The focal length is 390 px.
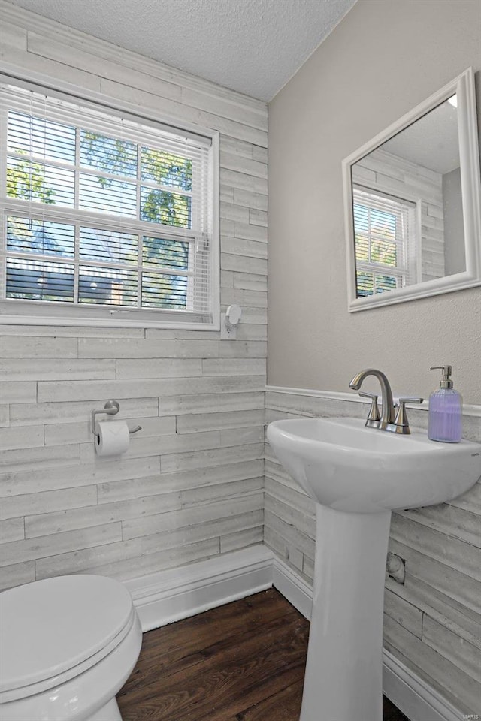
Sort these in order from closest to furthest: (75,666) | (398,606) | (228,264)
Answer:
(75,666) → (398,606) → (228,264)

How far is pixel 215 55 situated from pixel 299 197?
2.40 ft

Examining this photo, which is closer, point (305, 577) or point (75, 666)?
point (75, 666)

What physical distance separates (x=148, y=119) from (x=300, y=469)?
169 cm

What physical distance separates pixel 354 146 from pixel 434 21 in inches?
16.0

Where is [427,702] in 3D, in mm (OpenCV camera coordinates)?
(564, 1035, 1167)

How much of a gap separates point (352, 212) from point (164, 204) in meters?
0.88

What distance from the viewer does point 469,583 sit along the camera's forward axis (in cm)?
107

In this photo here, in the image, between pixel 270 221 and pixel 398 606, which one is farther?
pixel 270 221

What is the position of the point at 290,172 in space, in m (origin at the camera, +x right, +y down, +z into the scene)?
(0.24, -0.92, 1.88)

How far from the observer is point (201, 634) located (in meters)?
1.60

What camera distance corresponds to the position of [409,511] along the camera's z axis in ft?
4.10

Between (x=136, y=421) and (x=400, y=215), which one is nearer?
(x=400, y=215)

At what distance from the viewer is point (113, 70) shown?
1689 mm

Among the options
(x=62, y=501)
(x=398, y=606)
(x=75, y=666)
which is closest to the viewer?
(x=75, y=666)

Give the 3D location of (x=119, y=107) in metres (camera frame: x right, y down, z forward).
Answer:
(-0.53, -1.11, 1.69)

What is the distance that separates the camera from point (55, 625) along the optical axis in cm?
101

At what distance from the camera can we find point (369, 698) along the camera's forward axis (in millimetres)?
1096

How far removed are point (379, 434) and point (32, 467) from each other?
4.24 feet

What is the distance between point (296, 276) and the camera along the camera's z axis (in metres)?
1.84

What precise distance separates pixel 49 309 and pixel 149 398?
56 cm

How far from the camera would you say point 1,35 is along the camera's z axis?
1.49 meters

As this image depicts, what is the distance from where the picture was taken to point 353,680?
3.55 feet
